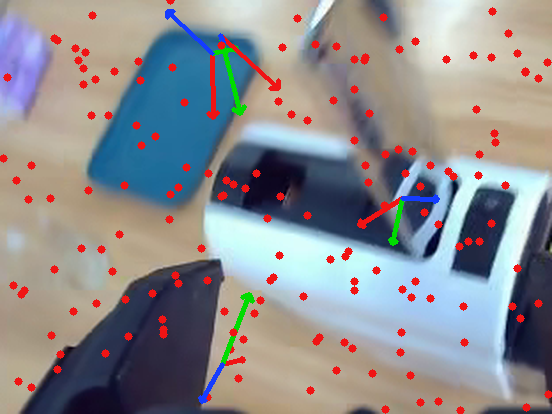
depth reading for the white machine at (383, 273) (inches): 10.6
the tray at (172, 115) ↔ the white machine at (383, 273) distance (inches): 19.4
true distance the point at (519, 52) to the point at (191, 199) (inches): 15.3
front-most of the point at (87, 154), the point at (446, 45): point at (446, 45)
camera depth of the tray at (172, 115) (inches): 27.7
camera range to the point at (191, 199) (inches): 25.0
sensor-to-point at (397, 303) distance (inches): 10.7
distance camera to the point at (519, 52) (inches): 21.0
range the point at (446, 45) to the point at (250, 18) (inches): 10.4
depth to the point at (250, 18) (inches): 28.4
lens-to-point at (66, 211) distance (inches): 28.2
